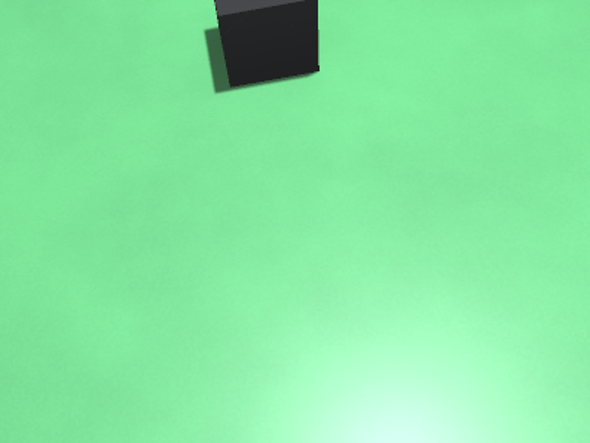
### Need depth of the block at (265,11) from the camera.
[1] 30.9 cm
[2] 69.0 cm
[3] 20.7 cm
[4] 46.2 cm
[3] 20.7 cm

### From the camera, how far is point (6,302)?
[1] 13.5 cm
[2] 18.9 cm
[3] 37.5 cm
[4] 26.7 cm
[2] 18.9 cm

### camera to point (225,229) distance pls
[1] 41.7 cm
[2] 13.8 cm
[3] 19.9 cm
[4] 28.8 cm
[3] 19.9 cm

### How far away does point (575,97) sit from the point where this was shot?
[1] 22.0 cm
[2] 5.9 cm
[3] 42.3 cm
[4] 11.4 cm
[1] 22.0 cm

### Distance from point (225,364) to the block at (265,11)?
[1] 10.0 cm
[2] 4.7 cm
[1] 10.0 cm

